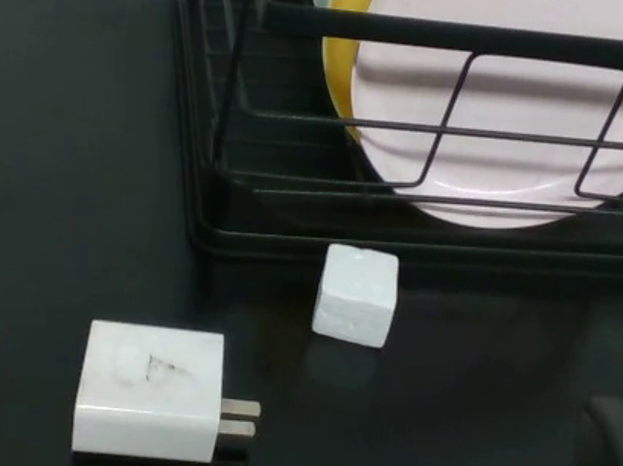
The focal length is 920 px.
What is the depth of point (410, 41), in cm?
40.1
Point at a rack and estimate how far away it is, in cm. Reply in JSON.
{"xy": [281, 181], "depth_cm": 48.6}
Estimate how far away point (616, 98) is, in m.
0.481
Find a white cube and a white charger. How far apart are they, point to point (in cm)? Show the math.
White cube: at (358, 288), depth ≈ 41.7 cm
White charger: at (148, 398), depth ≈ 34.1 cm
Difference across the image ≈ 9.1 cm
Depth difference = 41.7 - 34.1 = 7.6 cm
Straight-line distance = √(difference across the image² + depth difference²) = √(9.1² + 7.6²) = 11.9 cm
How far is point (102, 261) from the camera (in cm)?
43.7
